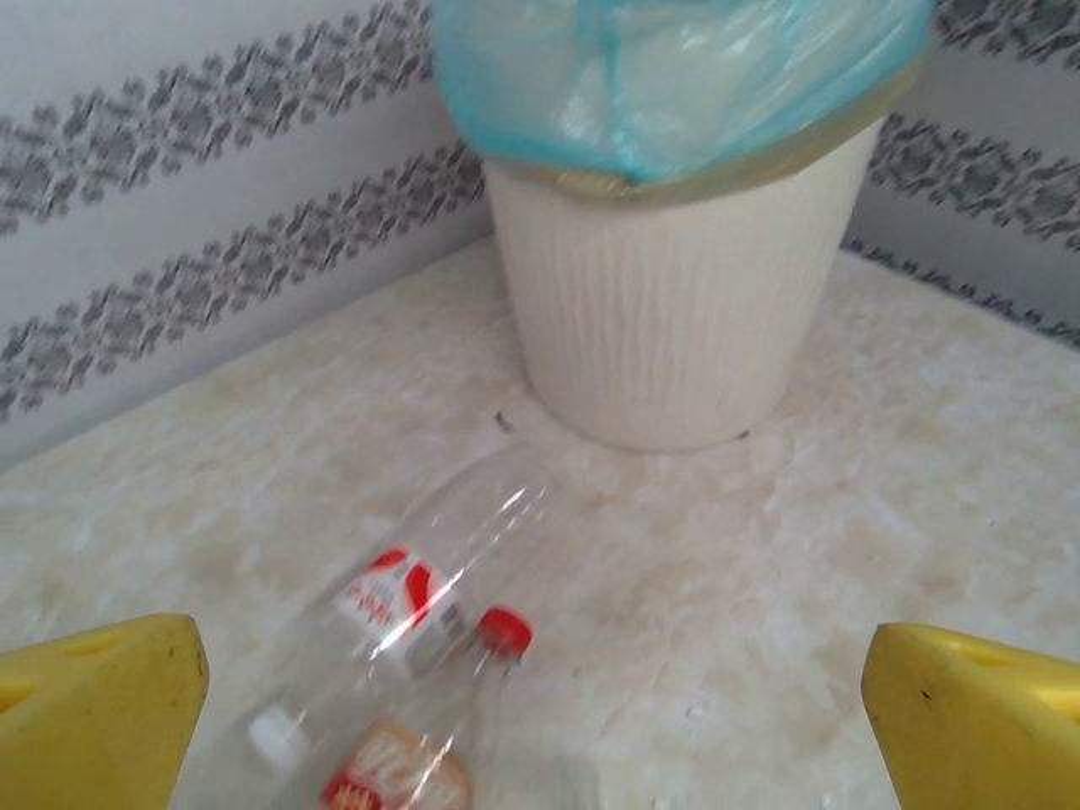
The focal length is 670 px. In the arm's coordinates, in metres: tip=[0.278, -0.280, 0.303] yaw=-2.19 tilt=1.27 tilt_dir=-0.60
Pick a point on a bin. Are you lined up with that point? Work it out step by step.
Bin: pixel (675, 321)
Going straight down, the gripper lands: below the image
Gap right in the image ≈ 0.075 m
Gap up in the image ≈ 0.273 m
Image right, in the arm's axes = (cos(yaw), sin(yaw)) = (cos(-2.19), sin(-2.19)) = (-0.580, -0.814)
Image up, in the arm's axes = (-sin(yaw), cos(yaw)) = (0.814, -0.580)
Move = gap right · image right + gap up · image up = 0.075 · (-0.580, -0.814) + 0.273 · (0.814, -0.580) = (0.179, -0.219) m
New position = tip + move = (0.278, -0.280) + (0.179, -0.219) = (0.457, -0.499) m
Length of the move = √(0.179² + (-0.219)²) = 0.283 m
Lined up (within 0.02 m)? 0.283 ≥ 0.02, so no
